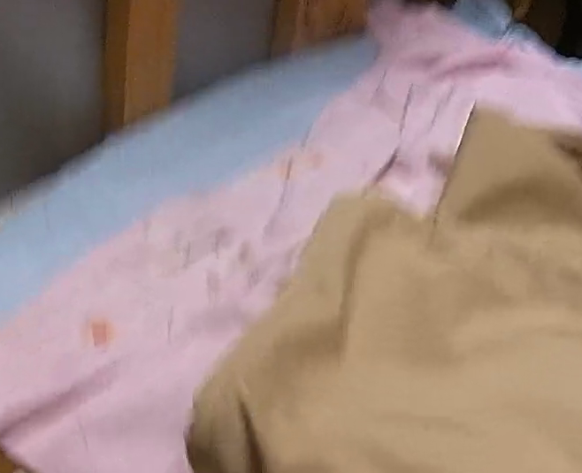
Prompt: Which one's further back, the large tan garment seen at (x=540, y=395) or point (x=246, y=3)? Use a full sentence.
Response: Of the large tan garment seen at (x=540, y=395) and point (x=246, y=3), the camera is farther from point (x=246, y=3).

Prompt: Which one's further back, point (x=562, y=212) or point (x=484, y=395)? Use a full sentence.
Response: Of point (x=562, y=212) and point (x=484, y=395), the camera is farther from point (x=562, y=212).

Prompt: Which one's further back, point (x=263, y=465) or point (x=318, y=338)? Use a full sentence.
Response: Of point (x=263, y=465) and point (x=318, y=338), the camera is farther from point (x=318, y=338).

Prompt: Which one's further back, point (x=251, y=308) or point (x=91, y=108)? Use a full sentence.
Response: Of point (x=251, y=308) and point (x=91, y=108), the camera is farther from point (x=91, y=108).

